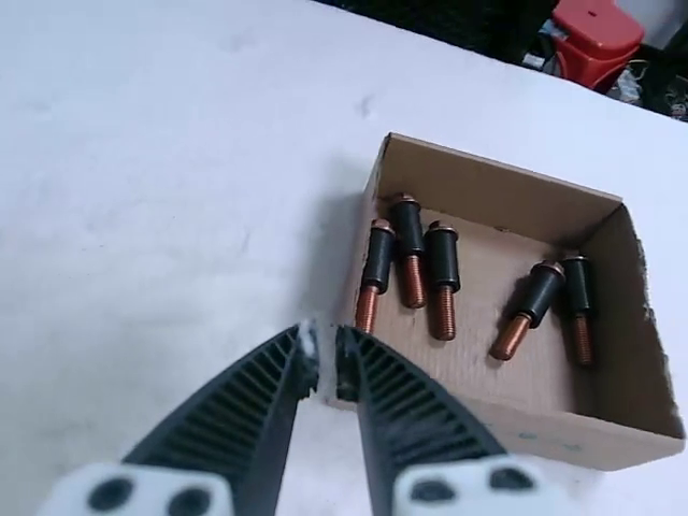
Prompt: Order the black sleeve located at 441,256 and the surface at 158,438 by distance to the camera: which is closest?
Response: the surface at 158,438

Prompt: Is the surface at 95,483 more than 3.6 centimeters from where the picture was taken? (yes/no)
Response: yes

